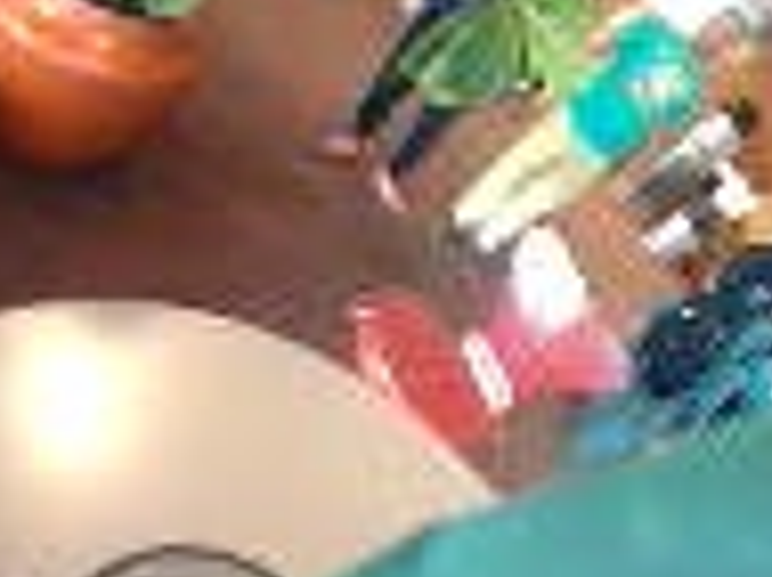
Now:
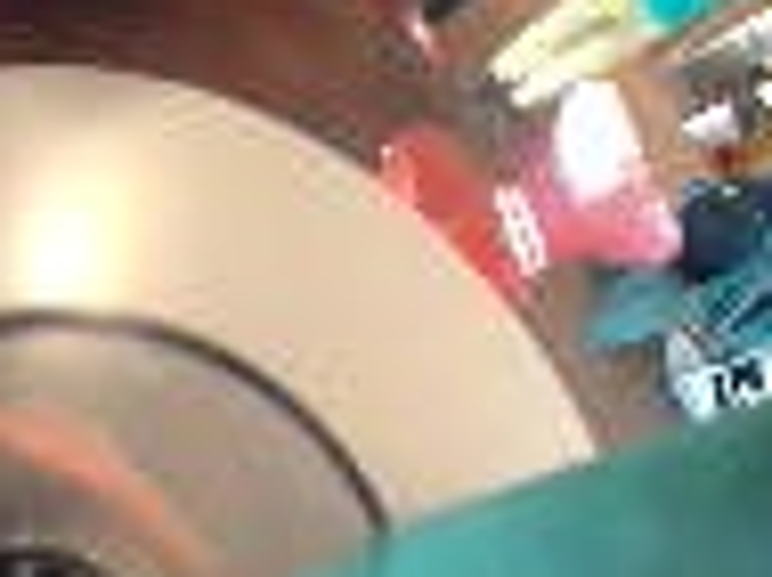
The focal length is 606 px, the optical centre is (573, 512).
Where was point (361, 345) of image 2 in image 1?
[341, 508]
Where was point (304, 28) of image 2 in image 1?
[280, 197]
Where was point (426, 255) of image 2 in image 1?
[390, 426]
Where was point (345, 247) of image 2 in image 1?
[322, 429]
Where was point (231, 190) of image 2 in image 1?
[229, 395]
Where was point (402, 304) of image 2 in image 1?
[372, 470]
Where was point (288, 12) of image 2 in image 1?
[265, 181]
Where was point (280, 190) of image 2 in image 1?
[267, 389]
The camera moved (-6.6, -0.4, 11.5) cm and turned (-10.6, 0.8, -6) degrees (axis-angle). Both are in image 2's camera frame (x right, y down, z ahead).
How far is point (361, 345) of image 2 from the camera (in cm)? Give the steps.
Same point in image 1: (341, 508)
Lens distortion: too large to triangulate
Estimated depth ≈ 45.4 cm
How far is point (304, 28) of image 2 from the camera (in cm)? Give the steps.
Same point in image 1: (280, 197)
Lens distortion: too large to triangulate
Estimated depth ≈ 156.6 cm
